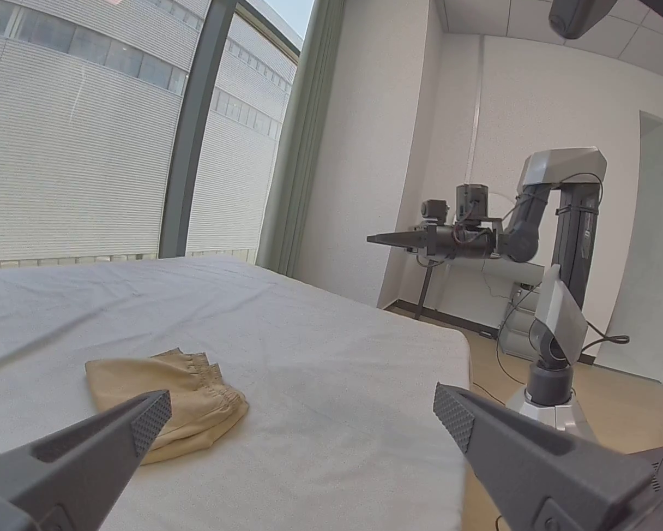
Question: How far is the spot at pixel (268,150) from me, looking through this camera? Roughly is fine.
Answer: 2.0 m.

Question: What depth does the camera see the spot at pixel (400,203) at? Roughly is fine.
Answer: 2.1 m.

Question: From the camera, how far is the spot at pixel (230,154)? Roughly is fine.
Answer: 1.7 m.

